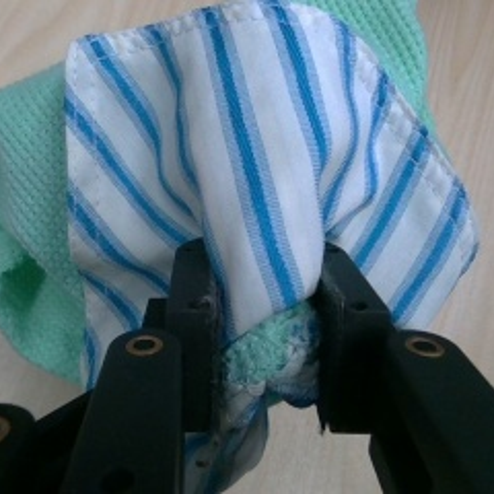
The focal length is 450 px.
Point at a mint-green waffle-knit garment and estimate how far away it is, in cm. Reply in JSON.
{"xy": [17, 155], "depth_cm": 11.0}
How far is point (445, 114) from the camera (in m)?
0.207
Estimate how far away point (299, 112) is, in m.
0.087
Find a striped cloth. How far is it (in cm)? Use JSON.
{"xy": [252, 145], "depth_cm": 8.5}
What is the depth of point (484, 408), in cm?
5.7
